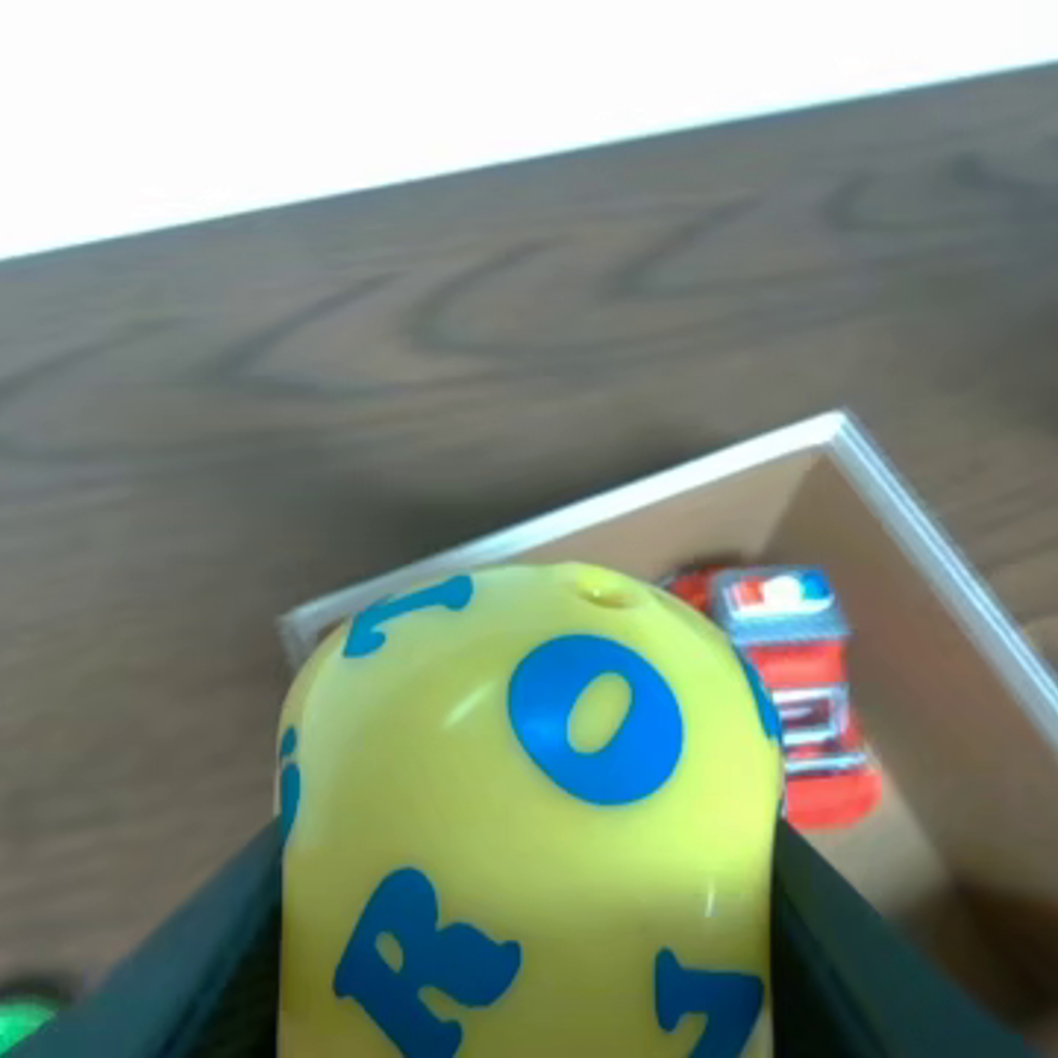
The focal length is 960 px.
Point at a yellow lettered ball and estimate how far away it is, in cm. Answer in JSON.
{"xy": [527, 739], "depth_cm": 7.4}
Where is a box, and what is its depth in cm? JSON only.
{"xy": [1018, 856], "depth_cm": 29.2}
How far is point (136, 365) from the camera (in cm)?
42.5
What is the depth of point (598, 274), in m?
0.48
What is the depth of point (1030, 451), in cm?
43.6
